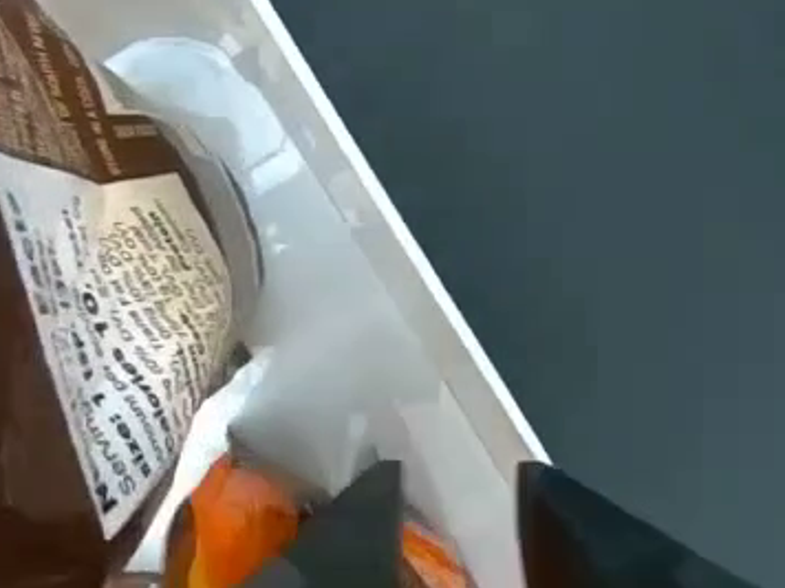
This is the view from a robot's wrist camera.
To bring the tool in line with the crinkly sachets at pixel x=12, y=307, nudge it left.
